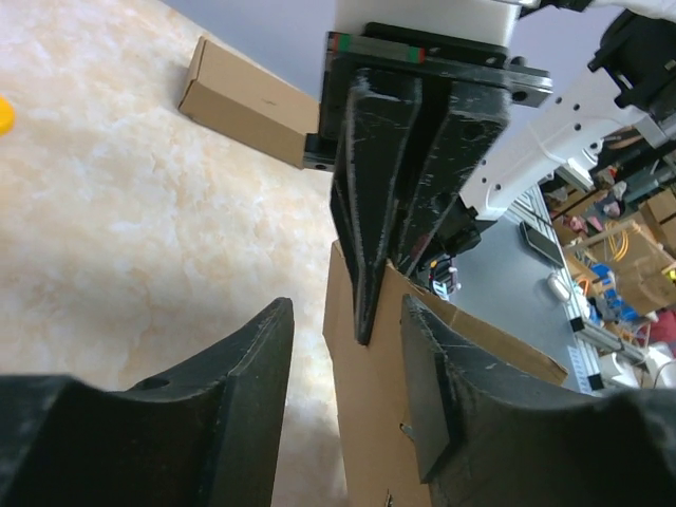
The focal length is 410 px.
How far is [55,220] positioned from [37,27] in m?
0.241

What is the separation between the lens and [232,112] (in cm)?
50.5

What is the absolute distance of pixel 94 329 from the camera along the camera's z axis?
0.332m

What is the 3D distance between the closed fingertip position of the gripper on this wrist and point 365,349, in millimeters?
63

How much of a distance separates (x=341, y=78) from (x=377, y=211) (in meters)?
0.051

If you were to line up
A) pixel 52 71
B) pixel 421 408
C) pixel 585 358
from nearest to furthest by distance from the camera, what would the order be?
pixel 421 408 → pixel 52 71 → pixel 585 358

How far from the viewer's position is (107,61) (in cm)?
47.3

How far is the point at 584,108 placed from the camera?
403 mm

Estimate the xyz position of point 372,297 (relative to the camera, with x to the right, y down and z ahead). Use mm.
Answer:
(13, 19, 182)

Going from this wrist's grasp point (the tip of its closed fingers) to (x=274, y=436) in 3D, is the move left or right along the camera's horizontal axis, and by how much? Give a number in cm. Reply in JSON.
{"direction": "left", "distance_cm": 2.0}

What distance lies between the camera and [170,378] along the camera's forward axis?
0.251ft

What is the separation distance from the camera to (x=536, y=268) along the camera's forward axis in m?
0.900

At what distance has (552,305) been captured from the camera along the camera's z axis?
86.2cm

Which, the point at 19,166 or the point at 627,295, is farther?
the point at 627,295

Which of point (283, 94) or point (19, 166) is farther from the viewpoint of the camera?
point (283, 94)

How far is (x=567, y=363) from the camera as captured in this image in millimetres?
776

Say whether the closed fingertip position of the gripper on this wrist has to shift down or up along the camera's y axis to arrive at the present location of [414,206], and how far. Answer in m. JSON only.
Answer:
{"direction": "up", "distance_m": 0.038}

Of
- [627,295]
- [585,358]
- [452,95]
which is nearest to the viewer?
[452,95]

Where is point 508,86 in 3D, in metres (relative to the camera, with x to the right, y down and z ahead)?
(0.054, -0.055, 0.135)

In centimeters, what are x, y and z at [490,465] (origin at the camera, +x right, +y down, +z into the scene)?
(2.2, 3.2, 6.1)

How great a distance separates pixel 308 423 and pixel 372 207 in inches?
12.20

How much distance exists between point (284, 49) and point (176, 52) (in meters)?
0.200

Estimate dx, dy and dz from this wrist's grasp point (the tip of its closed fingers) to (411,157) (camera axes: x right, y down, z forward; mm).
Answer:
(25, -55, 6)

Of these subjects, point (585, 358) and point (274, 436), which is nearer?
point (274, 436)

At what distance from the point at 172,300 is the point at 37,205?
0.454 feet

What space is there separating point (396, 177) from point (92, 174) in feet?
1.173

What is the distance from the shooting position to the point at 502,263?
0.813m
